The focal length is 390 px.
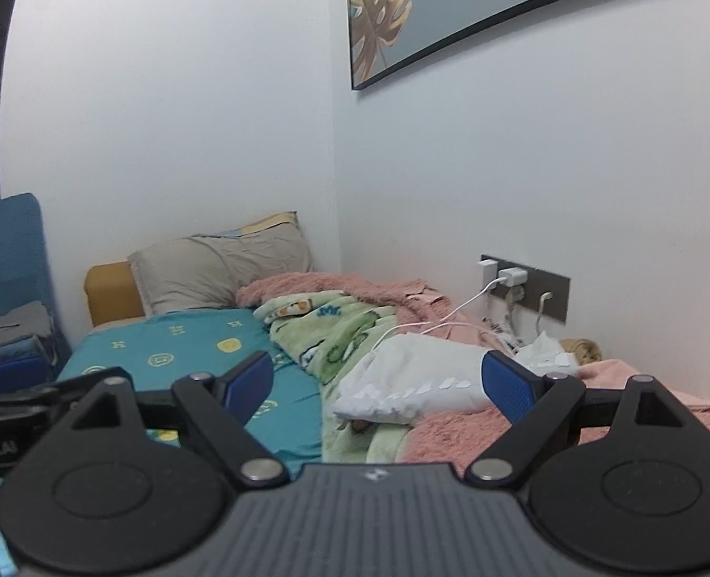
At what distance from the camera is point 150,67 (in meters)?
1.254

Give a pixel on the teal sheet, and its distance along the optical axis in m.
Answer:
(187,358), 0.967 m

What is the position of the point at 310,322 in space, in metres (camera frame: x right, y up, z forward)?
(-0.112, -0.085, 0.973)

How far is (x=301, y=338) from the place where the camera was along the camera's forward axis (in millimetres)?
946

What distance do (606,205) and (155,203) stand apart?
58.91 inches

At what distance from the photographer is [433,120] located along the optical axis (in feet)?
3.044

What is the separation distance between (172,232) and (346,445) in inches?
49.55

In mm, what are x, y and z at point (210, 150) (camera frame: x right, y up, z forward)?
(-589, 541, 1437)

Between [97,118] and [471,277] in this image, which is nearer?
[471,277]

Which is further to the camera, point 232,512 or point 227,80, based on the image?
point 227,80

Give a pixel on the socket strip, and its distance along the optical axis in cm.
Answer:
(531,285), 71.1 cm

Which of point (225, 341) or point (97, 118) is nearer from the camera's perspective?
point (225, 341)

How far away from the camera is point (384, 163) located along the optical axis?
1215mm

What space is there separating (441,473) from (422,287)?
876mm

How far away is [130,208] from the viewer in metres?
1.362

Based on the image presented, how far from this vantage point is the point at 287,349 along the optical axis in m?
0.953

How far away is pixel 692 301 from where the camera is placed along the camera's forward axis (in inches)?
15.89

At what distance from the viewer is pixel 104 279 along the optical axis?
1281mm

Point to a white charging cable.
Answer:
(477, 294)

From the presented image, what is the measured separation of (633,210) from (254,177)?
1379 millimetres
